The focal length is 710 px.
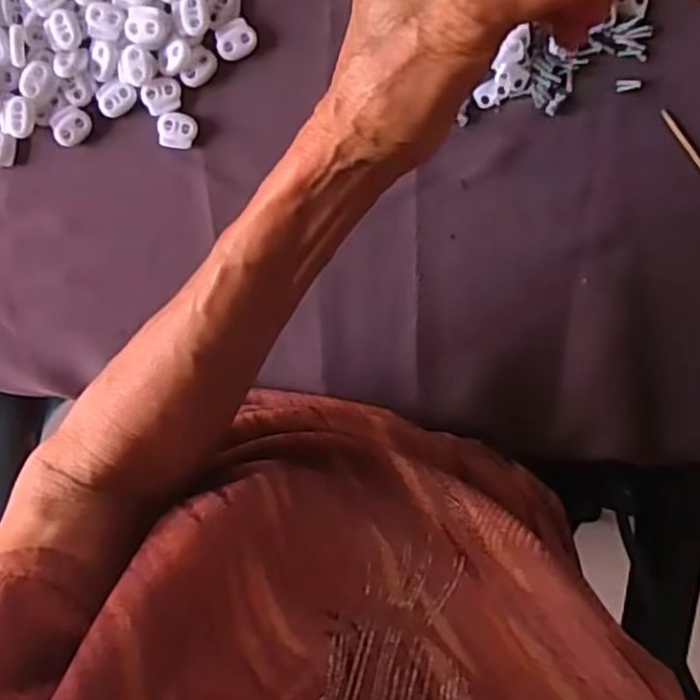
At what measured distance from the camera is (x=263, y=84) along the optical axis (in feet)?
1.27

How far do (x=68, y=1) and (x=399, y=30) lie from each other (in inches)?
9.18

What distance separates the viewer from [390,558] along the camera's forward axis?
32.8 centimetres

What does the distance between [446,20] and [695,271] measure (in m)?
0.26

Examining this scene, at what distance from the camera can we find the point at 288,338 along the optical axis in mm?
413

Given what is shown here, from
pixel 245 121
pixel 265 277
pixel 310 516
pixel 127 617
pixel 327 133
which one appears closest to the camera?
pixel 127 617

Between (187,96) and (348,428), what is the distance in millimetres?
206

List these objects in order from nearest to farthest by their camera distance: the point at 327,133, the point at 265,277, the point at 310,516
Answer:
the point at 327,133, the point at 265,277, the point at 310,516

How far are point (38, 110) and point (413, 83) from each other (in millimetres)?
245

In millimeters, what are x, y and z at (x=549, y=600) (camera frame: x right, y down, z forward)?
(82, 104, 310)

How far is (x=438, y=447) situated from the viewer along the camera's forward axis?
408 mm

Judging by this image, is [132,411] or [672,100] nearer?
[132,411]

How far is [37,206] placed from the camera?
0.39 metres

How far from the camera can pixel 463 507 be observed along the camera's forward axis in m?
0.36

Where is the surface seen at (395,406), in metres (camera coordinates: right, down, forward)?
(0.025, 0.032, 0.418)

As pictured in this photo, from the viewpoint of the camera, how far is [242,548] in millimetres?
286

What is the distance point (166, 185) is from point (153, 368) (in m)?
0.14

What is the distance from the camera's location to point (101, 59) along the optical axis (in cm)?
37.0

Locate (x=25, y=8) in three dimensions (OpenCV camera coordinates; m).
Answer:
(-0.179, -0.189, 0.365)

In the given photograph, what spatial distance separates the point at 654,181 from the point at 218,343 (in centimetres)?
26.4

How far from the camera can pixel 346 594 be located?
1.001 feet

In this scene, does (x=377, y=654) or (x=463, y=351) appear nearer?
(x=377, y=654)

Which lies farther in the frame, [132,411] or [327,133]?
[132,411]
